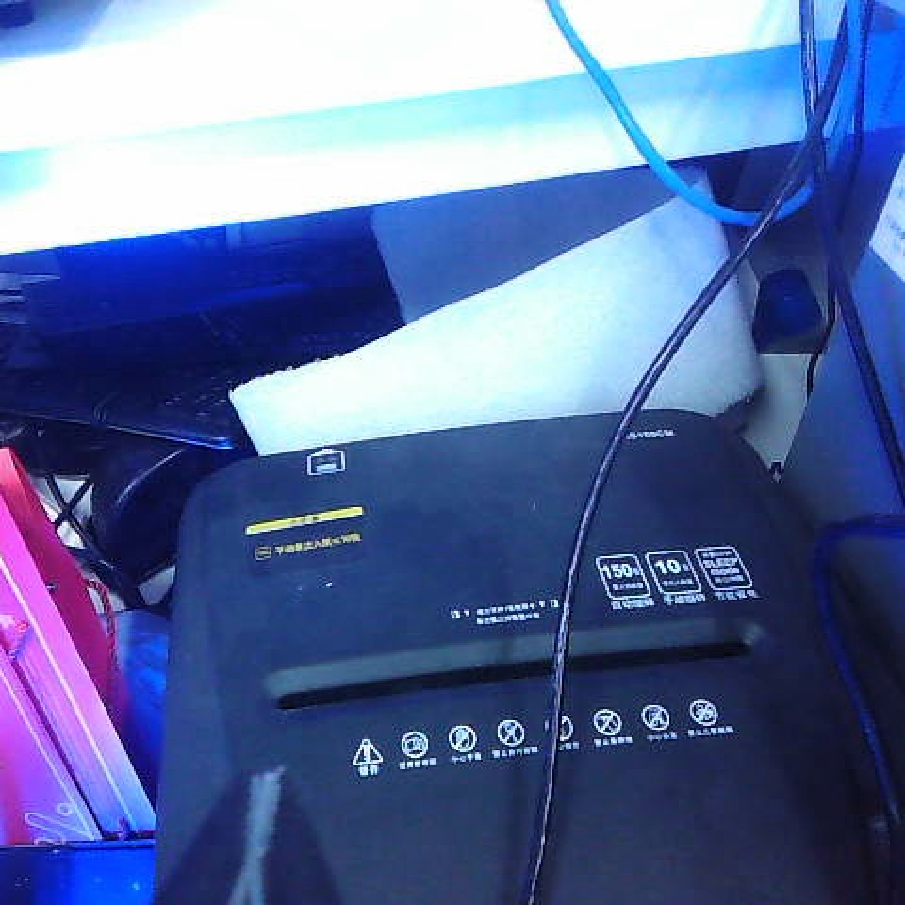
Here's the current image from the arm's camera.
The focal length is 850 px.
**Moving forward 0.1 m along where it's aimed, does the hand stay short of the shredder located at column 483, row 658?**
yep

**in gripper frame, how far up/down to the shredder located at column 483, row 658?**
down by 0.214 m

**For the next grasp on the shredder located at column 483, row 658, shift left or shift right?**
right

